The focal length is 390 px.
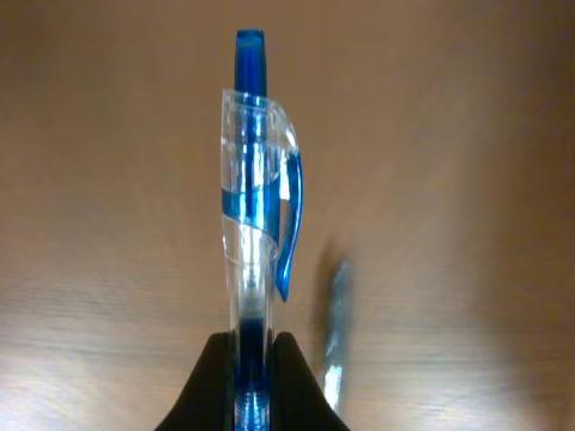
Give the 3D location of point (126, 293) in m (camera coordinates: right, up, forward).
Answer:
(-0.094, -0.046, 0.221)

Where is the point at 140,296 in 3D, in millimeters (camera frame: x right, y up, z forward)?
(-86, -47, 222)

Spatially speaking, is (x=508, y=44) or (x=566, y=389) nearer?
(x=508, y=44)

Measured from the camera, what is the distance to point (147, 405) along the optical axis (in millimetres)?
229

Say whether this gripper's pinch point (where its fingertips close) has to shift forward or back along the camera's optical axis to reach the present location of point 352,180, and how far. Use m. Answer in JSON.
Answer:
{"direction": "forward", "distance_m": 0.125}

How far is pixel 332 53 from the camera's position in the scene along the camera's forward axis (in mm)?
212

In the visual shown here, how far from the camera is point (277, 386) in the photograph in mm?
67

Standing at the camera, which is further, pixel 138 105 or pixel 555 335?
pixel 555 335

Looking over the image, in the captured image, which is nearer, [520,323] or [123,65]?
[123,65]

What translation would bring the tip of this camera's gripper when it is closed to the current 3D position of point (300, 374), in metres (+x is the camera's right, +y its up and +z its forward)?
(0.010, 0.005, -0.024)

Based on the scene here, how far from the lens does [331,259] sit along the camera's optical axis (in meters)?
0.22

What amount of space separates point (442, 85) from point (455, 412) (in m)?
0.19

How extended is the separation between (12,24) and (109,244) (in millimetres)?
133

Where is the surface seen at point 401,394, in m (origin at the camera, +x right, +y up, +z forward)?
(0.068, -0.107, 0.235)

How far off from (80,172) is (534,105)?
25.4 centimetres

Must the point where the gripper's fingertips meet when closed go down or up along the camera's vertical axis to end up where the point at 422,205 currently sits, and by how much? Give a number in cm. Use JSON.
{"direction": "up", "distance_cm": 4.0}

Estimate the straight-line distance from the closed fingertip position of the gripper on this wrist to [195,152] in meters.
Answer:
0.14

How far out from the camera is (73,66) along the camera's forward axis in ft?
0.68

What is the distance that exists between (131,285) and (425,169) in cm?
18.0

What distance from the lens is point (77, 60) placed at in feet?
0.68

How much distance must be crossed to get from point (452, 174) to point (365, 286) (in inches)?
3.11

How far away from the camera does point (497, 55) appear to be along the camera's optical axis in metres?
0.22

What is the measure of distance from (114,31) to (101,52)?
13mm

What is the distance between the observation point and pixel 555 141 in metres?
0.22

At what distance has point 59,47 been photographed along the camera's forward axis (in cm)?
20.5
